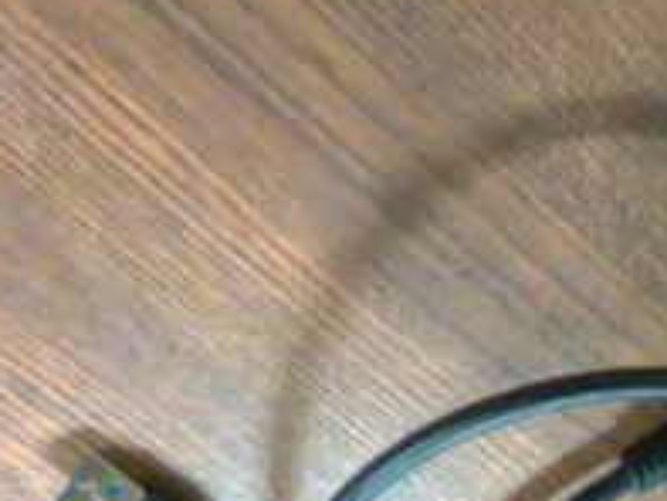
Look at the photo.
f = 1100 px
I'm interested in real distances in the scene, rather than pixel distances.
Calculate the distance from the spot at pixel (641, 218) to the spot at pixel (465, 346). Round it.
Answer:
Approx. 2 inches.
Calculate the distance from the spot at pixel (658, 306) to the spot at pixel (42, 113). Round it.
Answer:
Approx. 5 inches.
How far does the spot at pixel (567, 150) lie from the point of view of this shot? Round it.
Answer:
Approx. 8 inches.
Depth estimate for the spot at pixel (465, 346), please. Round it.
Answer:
Approx. 9 inches.
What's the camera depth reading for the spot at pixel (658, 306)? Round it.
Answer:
Approx. 9 inches.
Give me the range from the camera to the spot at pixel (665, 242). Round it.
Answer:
Approx. 9 inches.
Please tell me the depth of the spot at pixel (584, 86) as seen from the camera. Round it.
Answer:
Approx. 8 inches.
